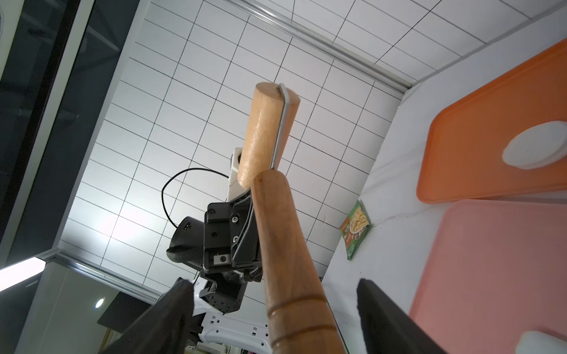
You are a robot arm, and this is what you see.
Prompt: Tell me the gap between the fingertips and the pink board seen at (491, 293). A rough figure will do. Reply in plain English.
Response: 35 cm in a straight line.

